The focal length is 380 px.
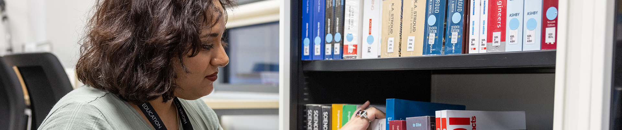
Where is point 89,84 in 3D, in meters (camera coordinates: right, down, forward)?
(-0.47, 0.04, 0.80)

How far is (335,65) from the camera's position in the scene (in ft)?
2.83

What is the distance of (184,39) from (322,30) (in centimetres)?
31

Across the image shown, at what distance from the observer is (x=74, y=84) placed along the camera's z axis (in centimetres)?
259

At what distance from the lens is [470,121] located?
2.44 ft

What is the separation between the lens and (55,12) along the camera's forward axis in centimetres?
326

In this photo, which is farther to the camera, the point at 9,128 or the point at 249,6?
the point at 249,6

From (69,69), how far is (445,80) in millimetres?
2941

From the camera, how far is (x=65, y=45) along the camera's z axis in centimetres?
321

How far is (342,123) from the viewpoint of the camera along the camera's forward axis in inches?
36.0

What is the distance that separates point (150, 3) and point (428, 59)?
54cm

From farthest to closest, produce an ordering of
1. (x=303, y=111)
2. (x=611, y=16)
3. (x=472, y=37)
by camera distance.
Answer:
1. (x=303, y=111)
2. (x=472, y=37)
3. (x=611, y=16)

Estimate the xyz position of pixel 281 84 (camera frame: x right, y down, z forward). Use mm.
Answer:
(-70, 46, 907)

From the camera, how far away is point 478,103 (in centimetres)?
108

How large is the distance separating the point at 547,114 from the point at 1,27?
4.21m

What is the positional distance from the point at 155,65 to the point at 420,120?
0.53 m

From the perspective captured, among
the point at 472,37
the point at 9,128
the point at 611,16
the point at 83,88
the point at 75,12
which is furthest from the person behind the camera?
the point at 75,12

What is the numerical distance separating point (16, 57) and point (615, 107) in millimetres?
1682

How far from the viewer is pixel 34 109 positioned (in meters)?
1.50

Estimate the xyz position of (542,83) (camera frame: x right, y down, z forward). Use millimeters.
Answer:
(575, 46, 936)

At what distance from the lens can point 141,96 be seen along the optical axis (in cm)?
75

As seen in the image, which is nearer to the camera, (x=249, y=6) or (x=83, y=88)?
(x=83, y=88)

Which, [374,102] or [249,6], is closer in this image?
[374,102]
